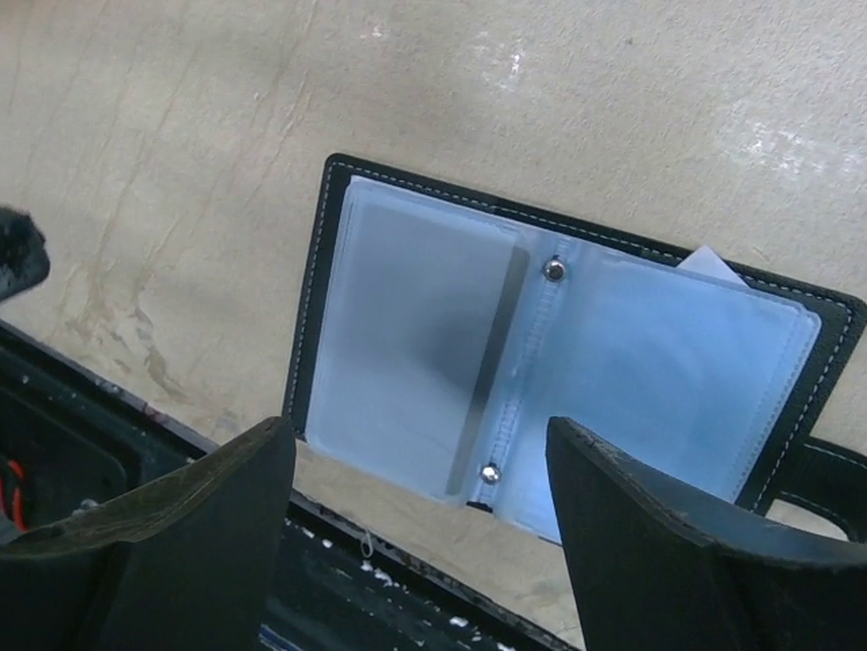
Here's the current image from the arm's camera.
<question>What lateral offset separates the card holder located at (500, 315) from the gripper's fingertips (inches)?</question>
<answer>Right: 1.0 inches.</answer>
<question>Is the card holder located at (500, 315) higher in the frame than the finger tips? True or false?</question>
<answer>True.</answer>
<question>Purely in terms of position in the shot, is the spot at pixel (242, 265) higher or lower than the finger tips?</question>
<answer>Higher.</answer>
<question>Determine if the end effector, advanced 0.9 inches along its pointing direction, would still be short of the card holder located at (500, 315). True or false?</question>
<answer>True.</answer>
